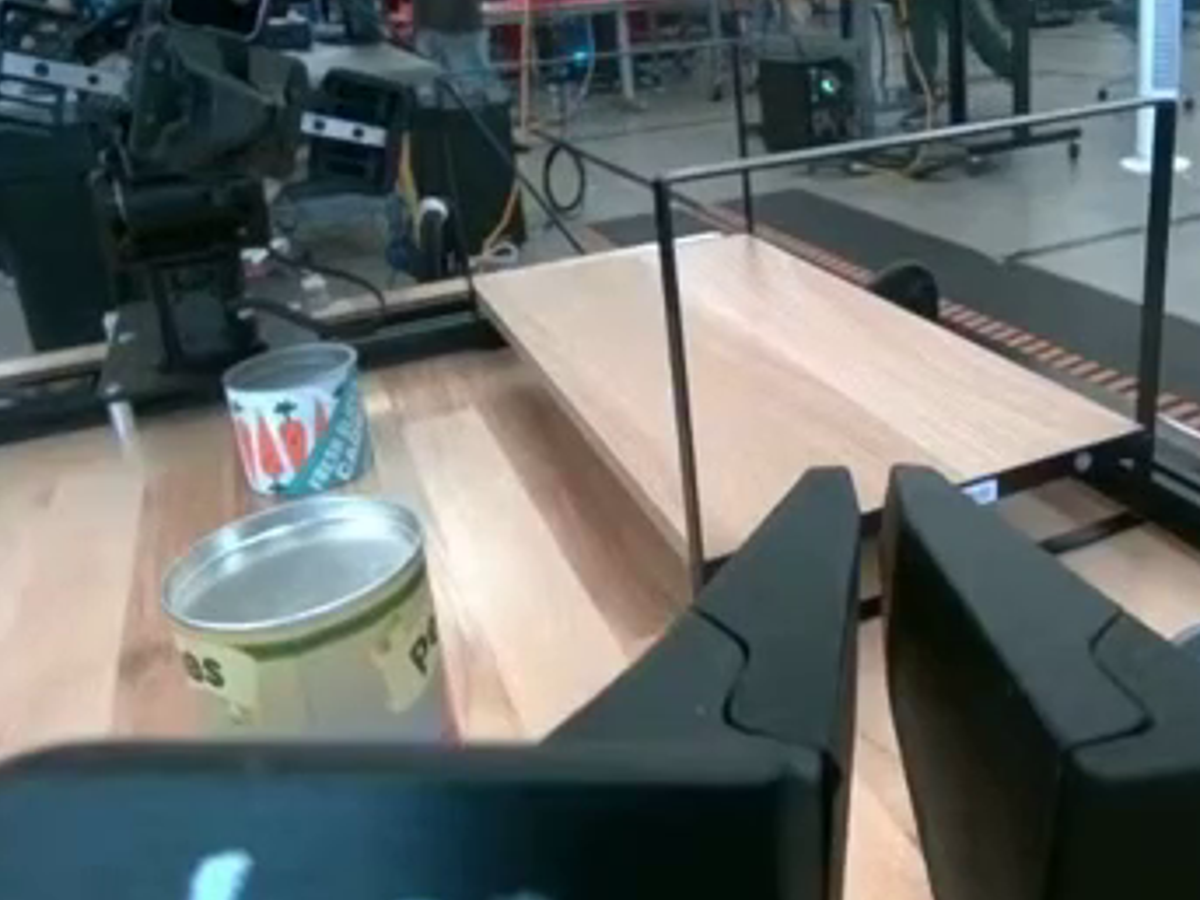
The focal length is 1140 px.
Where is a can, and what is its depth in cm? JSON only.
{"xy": [295, 597], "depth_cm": 29.6}
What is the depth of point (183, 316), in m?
0.681
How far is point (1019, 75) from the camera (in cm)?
486.2
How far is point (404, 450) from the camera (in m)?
0.600
